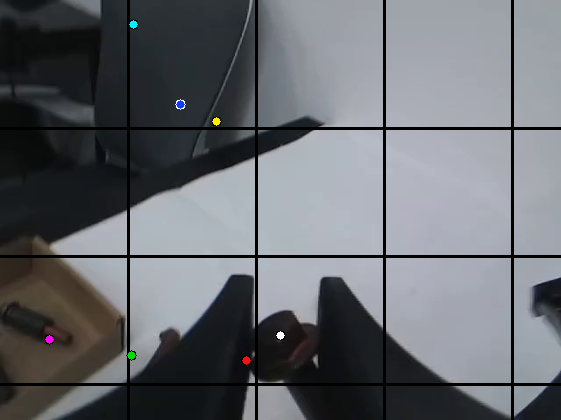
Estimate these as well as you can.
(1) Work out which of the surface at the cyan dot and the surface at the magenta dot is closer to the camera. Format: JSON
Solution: {"value": "surface at the magenta dot"}
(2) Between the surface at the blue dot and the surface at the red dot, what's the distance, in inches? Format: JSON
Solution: {"value_in": 36.1}
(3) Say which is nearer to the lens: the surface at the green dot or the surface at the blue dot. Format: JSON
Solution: {"value": "surface at the green dot"}
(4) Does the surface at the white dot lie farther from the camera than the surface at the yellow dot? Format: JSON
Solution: {"value": false}
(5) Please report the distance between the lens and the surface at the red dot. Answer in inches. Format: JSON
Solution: {"value_in": 4.1}
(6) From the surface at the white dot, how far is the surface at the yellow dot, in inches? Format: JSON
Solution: {"value_in": 41.4}
